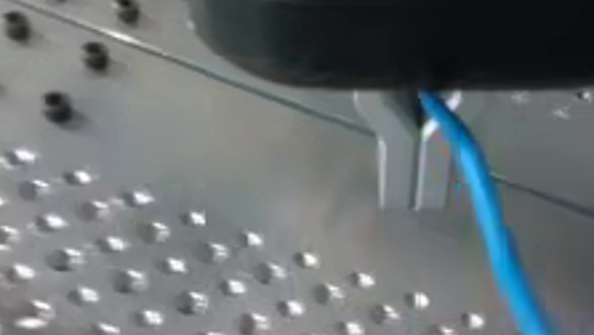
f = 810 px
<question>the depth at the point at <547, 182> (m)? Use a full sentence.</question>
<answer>The z-distance from the camera to the point at <547, 182> is 0.325 meters.</answer>
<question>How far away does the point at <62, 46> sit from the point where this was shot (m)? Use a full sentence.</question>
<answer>The point at <62, 46> appears at a camera distance of 0.311 meters.</answer>
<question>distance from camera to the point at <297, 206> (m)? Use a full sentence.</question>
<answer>The estimated depth of the point at <297, 206> from the camera is 0.288 meters.</answer>
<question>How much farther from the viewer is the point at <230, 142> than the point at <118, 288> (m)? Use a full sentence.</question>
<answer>The distance from the camera to the point at <230, 142> exceeds that to the point at <118, 288> by 0.047 meters.</answer>
